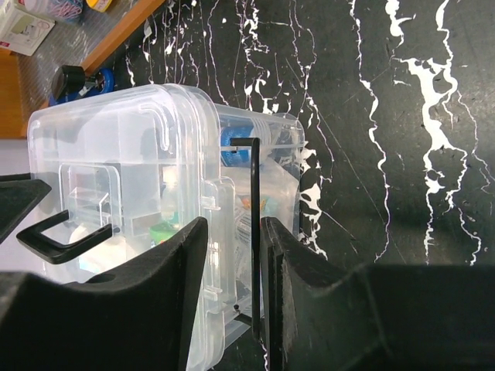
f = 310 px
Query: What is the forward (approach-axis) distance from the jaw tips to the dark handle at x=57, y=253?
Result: 1.3 cm.
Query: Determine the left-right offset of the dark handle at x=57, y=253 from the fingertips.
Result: 11.7 cm left.
